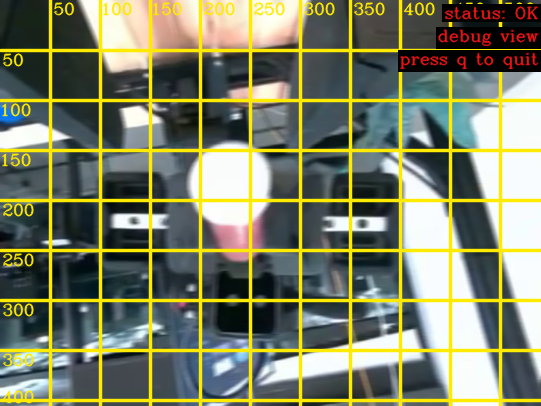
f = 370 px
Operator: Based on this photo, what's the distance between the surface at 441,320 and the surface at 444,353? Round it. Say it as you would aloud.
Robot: Twenty-seven centimetres
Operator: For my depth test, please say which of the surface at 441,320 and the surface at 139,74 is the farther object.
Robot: The surface at 441,320
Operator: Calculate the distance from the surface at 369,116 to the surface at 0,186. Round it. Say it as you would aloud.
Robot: Three hundred twenty-three centimetres
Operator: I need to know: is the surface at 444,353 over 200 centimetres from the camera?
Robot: Yes
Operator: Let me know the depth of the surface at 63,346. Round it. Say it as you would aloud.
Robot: Three hundred fifteen centimetres
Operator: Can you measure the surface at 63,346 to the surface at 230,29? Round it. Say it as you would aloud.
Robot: Three hundred fifty-eight centimetres
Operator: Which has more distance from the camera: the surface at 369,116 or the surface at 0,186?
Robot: The surface at 0,186
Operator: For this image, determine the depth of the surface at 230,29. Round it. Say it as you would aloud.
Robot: Fifty centimetres
